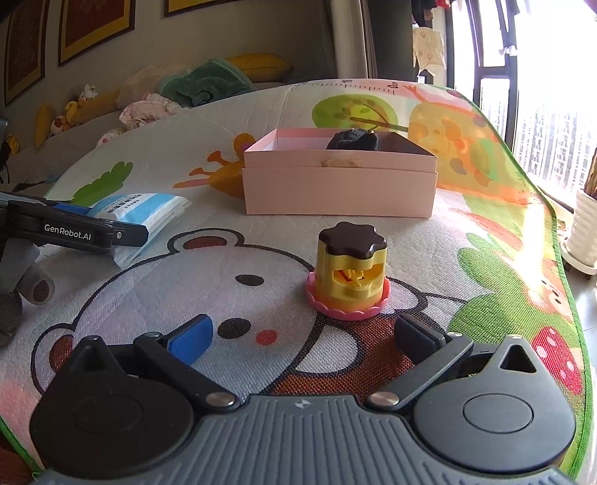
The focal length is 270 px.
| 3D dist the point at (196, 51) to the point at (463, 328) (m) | 1.535 |
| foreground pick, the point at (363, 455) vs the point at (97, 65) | point at (363, 455) |
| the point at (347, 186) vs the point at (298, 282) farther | point at (347, 186) |
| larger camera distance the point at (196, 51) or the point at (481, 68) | point at (481, 68) |
